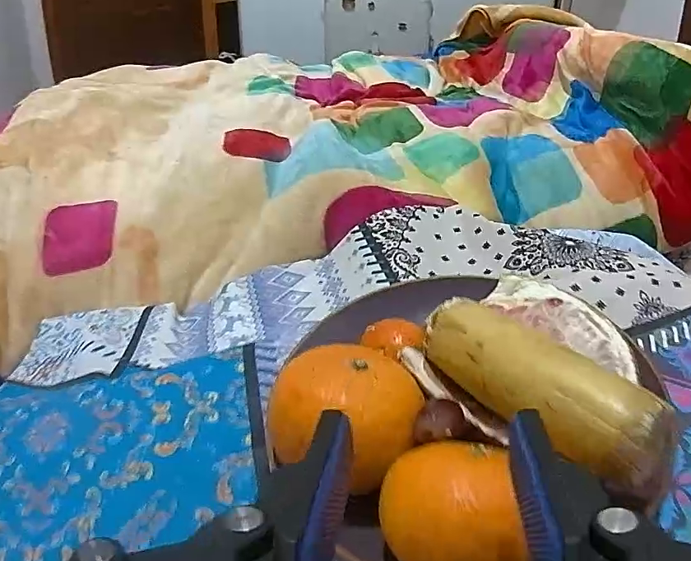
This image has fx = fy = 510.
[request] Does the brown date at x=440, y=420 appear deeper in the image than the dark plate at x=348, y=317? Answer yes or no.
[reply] no
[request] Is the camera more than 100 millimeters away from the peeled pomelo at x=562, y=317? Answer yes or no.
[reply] yes
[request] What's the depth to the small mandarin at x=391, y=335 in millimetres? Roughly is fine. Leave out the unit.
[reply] 239
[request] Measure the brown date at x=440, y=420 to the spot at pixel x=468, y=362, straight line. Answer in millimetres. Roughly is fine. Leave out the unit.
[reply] 26
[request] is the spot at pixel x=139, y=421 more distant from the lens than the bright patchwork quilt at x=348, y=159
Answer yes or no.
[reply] no
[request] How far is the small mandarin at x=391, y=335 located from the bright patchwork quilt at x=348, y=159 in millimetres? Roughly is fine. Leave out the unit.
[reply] 298
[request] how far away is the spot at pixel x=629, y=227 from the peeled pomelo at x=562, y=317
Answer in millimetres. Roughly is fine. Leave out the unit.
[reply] 342
